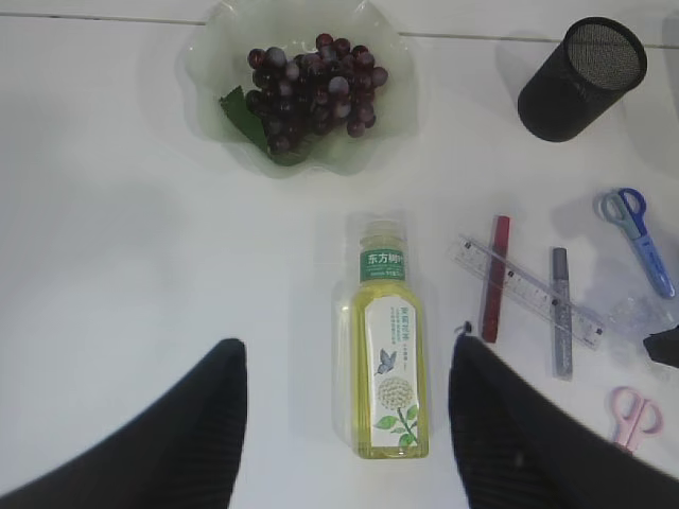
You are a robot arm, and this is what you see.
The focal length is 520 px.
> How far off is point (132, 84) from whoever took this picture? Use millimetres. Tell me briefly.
I'd say 532 mm.
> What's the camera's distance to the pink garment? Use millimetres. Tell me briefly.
This image doesn't seem to have a pink garment in it.
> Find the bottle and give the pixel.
(392, 362)
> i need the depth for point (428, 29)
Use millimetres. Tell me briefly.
It's about 598 mm away.
